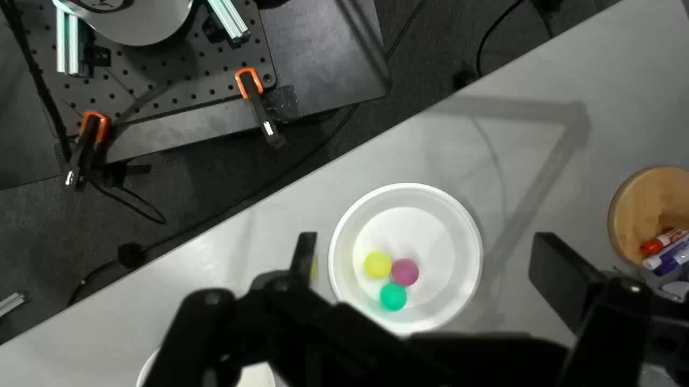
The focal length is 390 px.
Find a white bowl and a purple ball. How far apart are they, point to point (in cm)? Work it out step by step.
White bowl: at (407, 221), depth ≈ 58.0 cm
Purple ball: at (405, 269), depth ≈ 55.7 cm
Difference across the image ≈ 6.7 cm
Depth difference = 58.0 - 55.7 = 2.3 cm
Distance = sqrt(difference across the image^2 + depth difference^2) = sqrt(6.7^2 + 2.3^2) = 7.1 cm
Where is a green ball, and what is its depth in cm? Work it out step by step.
Pixel: (393, 294)
Opposite edges: (393, 282), (393, 310)
Apparent size = 310 - 282 = 28 px
Real size ≈ 3.8 cm
Depth = focal length * real size / apparent size = 390 * 3.8 / 28 = 52.9 cm
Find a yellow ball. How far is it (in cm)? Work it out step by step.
Pixel: (377, 264)
Opposite edges: (364, 265), (391, 265)
Apparent size = 391 - 364 = 27 px
Real size ≈ 3.9 cm
Depth = focal length * real size / apparent size = 390 * 3.9 / 27 = 56.3 cm
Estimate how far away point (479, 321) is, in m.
0.61
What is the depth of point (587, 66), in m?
0.58
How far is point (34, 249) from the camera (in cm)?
128.4
